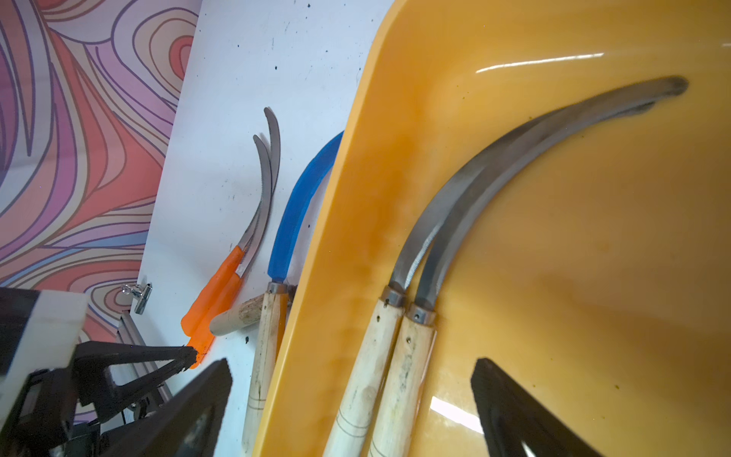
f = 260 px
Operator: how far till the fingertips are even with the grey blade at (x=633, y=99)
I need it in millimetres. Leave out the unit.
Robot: 70
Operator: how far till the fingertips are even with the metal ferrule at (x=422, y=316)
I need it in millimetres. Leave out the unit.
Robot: 52
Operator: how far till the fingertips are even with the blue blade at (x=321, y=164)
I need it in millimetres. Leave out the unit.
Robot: 176
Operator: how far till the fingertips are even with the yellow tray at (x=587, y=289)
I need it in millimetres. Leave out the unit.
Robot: 38
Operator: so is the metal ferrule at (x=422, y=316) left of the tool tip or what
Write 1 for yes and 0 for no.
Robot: 0
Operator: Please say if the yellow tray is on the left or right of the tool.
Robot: right
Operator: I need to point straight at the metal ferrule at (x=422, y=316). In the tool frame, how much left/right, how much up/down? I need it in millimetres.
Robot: right 40, down 24
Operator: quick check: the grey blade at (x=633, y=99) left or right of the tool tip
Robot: right
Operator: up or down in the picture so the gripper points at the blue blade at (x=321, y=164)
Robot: up
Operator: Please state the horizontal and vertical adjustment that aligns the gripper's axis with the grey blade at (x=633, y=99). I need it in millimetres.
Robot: right 130, up 85
